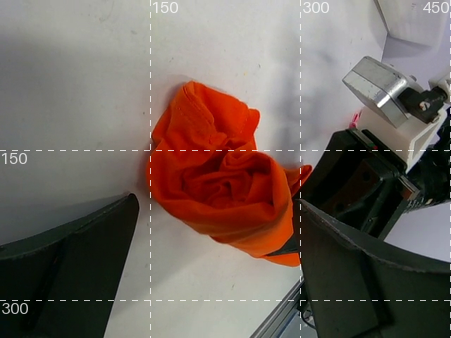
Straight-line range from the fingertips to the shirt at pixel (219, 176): 16mm.
